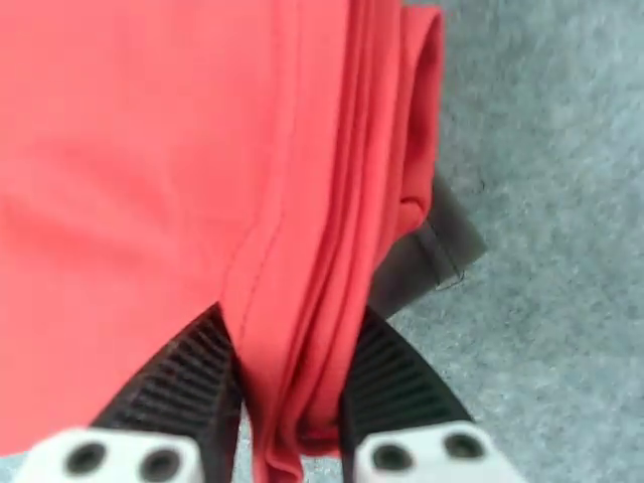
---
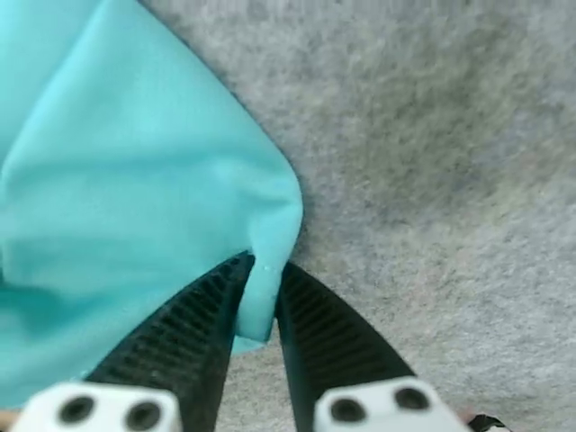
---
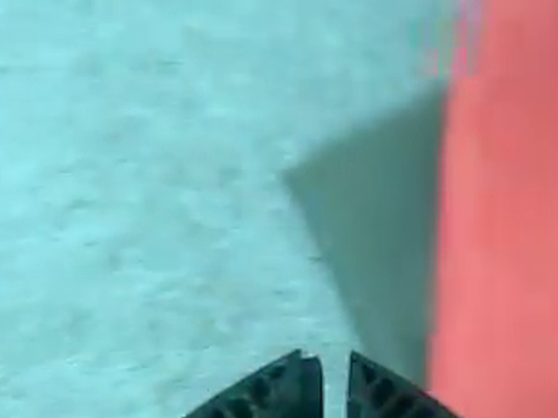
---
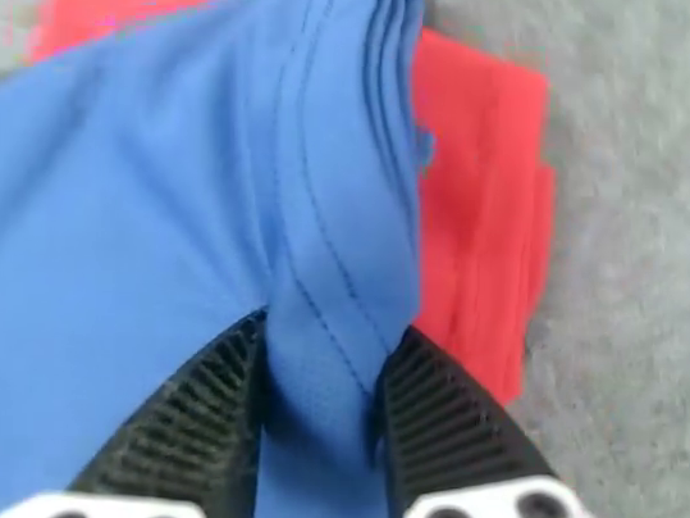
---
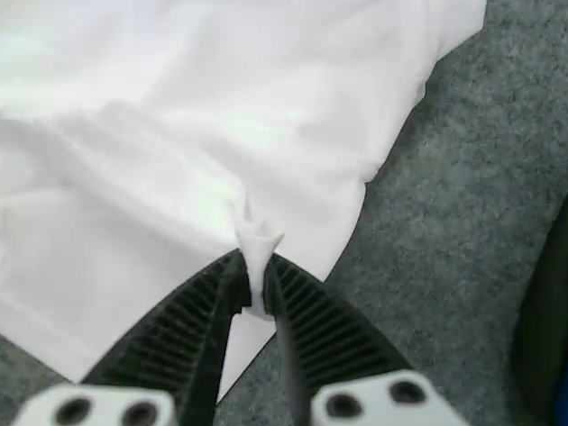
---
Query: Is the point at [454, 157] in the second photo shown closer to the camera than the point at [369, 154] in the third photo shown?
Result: yes
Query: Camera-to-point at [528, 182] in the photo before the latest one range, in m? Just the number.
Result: 0.179
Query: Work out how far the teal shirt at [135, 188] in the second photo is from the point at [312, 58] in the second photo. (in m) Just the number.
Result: 0.056
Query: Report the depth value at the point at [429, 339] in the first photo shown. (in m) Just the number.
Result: 0.177
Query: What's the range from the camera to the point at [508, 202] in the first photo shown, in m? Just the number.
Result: 0.159
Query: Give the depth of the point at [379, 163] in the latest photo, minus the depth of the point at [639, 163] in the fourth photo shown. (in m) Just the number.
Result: -0.040
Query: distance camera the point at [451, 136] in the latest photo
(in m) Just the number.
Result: 0.184
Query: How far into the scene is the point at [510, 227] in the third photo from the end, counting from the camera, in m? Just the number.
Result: 0.190
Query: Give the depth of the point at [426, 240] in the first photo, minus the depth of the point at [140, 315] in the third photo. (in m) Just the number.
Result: -0.116
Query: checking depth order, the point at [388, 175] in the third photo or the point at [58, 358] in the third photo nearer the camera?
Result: point at [388, 175] in the third photo
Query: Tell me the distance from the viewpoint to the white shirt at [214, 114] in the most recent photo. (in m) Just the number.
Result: 0.171
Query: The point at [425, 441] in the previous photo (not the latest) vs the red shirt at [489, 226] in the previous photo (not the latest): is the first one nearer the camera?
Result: yes
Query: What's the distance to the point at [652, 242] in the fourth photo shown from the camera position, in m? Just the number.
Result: 0.217
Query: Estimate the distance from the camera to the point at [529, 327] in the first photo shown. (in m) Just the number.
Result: 0.173
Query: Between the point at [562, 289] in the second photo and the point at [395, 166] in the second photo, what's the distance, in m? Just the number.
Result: 0.094
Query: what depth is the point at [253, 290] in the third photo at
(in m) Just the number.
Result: 0.240
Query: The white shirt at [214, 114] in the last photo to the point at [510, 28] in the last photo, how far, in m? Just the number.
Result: 0.140
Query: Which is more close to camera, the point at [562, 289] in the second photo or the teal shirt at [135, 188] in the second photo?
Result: teal shirt at [135, 188] in the second photo
